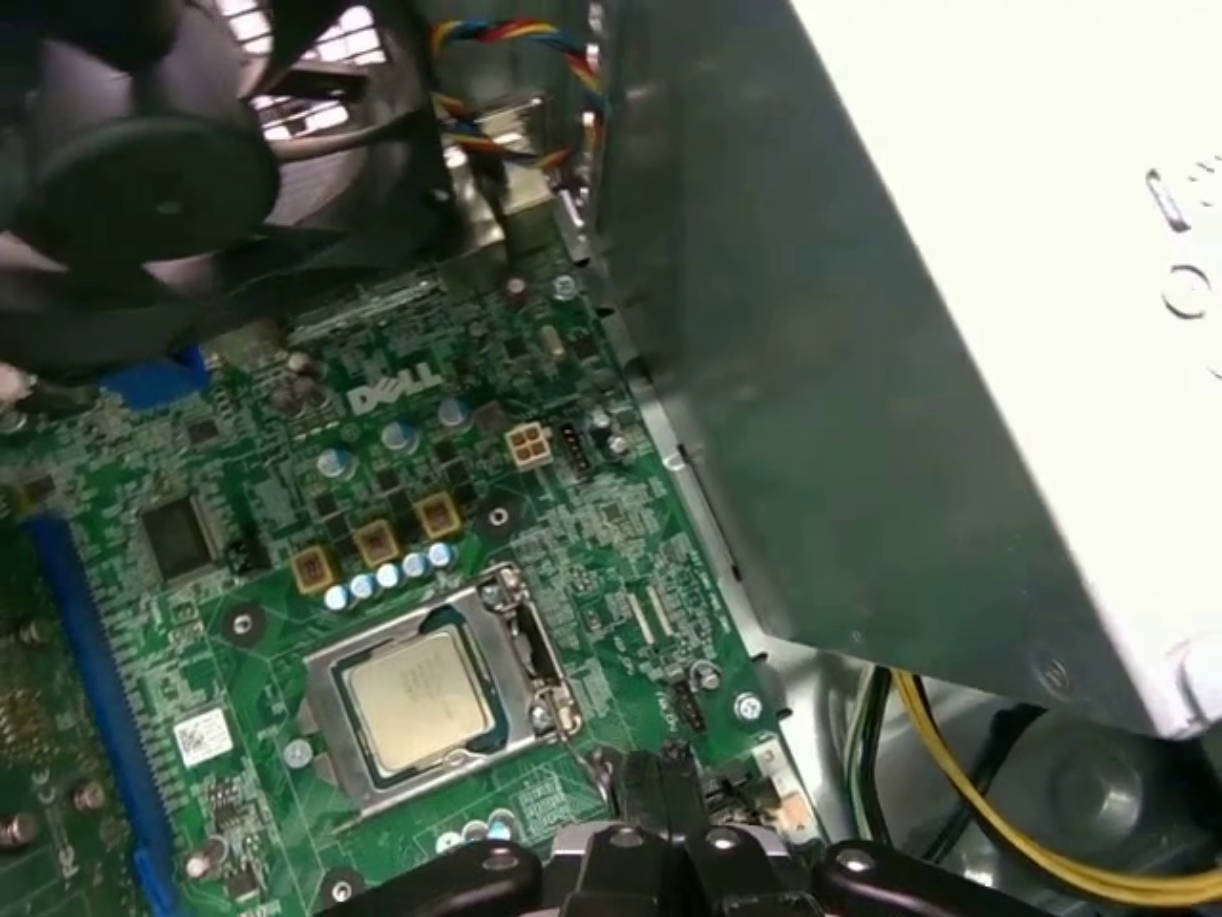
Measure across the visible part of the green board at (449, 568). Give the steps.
Physical span ≈ 15.9 cm
Edges: (130, 699), (671, 478)
Span in pixels = √((671 − 130)² + (699 − 478)²) = 584 px
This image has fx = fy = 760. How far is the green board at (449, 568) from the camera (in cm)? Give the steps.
Depth = focal length × physical span / span in pixels = 760 × 15.9 / 584 = 20.7 cm
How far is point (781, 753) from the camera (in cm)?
20.9
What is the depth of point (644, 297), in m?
0.202
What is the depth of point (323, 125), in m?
0.164
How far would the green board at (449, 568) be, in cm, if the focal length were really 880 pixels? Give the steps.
Depth = focal length × physical span / span in pixels = 880 × 15.9 / 584 = 24.0 cm
